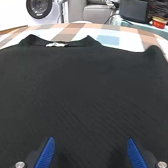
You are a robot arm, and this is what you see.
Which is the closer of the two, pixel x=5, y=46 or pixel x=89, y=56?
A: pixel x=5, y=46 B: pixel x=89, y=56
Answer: B
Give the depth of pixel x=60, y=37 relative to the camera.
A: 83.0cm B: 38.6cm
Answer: B
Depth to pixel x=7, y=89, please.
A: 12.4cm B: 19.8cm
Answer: B
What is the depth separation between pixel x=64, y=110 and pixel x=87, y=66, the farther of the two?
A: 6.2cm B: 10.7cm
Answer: A
